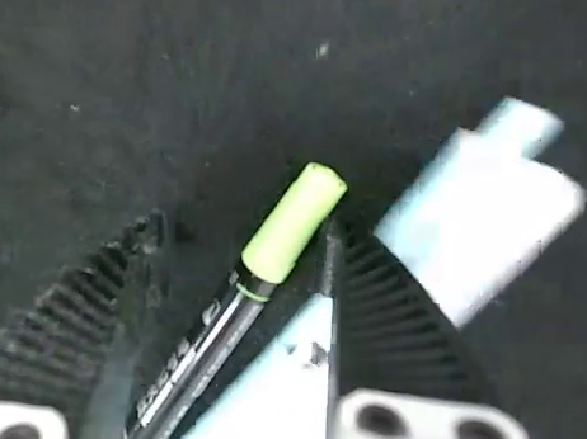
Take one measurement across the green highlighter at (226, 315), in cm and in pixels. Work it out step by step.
Real size ≈ 1.0 cm
Opposite edges: (209, 304), (247, 330)
Size in pixels = √((247 - 209)² + (330 - 304)²) = 46 px
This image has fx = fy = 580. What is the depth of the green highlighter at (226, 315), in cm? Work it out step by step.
Distance from the camera = focal length × real size / size in pixels = 580 × 1.0 / 46 = 12.6 cm
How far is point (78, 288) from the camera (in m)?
0.104
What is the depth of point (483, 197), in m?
0.115
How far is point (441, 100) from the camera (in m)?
0.117
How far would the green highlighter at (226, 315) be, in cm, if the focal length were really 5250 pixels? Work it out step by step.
Distance from the camera = focal length × real size / size in pixels = 5250 × 1.0 / 46 = 114.1 cm
